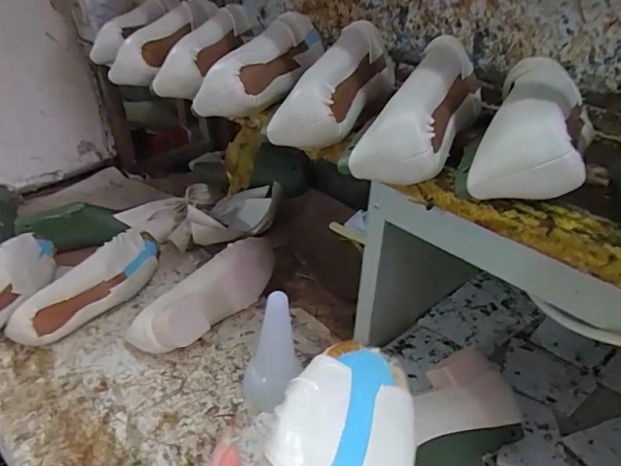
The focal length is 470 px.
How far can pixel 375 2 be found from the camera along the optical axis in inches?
27.16

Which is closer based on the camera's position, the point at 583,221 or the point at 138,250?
the point at 583,221

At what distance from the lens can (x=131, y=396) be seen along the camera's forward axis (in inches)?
20.49

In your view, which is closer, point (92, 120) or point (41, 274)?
point (41, 274)

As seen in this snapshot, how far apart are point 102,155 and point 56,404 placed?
1.905 ft

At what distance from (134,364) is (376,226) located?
0.332 meters

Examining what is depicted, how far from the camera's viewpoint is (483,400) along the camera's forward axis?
1.498 feet

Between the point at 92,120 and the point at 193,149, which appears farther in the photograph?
the point at 193,149

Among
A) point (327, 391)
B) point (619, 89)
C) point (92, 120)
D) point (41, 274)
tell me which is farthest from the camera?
point (92, 120)

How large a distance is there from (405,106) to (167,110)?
0.985 m

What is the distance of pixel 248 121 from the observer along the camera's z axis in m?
0.526

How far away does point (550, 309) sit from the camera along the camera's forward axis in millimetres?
363

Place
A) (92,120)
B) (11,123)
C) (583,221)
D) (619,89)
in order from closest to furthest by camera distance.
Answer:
1. (583,221)
2. (619,89)
3. (11,123)
4. (92,120)

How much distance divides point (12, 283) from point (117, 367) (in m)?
0.191

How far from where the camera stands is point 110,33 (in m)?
0.628

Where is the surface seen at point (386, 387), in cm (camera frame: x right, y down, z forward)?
(4.5, 9.1, 27.6)

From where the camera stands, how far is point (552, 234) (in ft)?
1.017

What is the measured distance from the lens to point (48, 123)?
88.7cm

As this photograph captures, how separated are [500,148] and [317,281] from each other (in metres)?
0.452

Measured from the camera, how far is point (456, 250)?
1.356 feet

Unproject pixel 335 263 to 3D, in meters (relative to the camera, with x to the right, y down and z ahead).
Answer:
(0.040, 0.047, 0.734)

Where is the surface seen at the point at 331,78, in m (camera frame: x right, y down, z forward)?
(0.017, -0.126, 0.381)

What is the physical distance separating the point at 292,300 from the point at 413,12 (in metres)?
0.442
